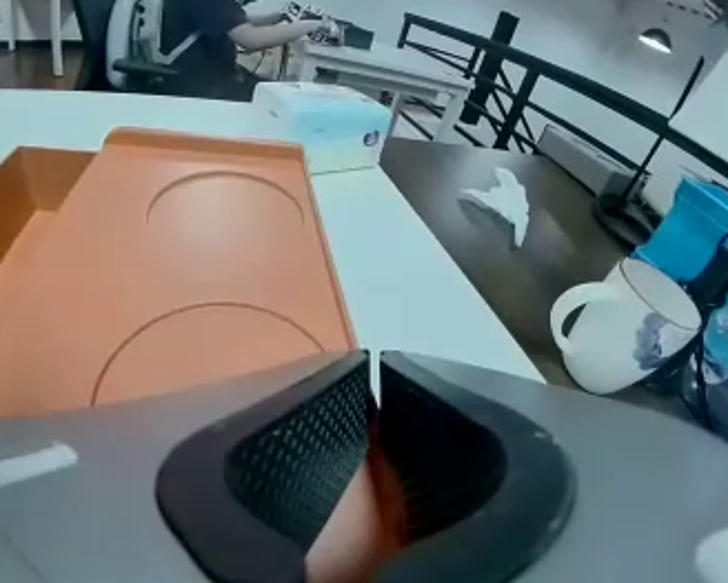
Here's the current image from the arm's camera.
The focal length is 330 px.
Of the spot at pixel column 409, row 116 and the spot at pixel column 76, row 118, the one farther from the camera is the spot at pixel column 409, row 116.
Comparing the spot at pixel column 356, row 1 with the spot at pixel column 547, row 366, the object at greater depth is the spot at pixel column 356, row 1.
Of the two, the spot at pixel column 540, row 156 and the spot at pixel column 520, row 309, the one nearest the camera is the spot at pixel column 520, row 309.
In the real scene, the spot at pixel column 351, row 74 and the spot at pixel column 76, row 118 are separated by 105.9 centimetres, point to point.
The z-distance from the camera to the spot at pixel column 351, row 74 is 109.9 centimetres.
